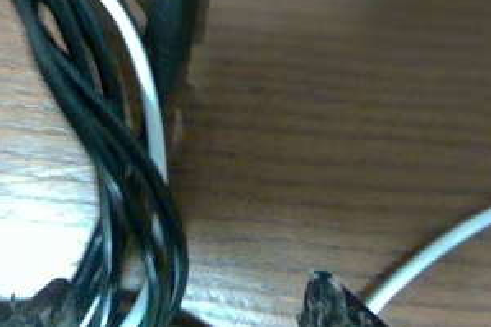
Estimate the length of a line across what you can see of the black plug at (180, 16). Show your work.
Actual span ≈ 1.3 cm
Opposite edges: (150, 11), (204, 21)
Apparent span = sqrt((204 - 150)^2 + (21 - 11)^2) = 55 px
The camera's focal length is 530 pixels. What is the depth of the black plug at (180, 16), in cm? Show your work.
Depth = focal length * actual span / apparent span = 530 * 1.3 / 55 = 12.5 cm
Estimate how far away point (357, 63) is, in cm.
12.8
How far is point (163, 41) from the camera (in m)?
0.129
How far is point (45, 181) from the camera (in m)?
0.135
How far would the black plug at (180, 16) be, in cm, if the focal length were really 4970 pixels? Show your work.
Depth = focal length * actual span / apparent span = 4970 * 1.3 / 55 = 117.5 cm
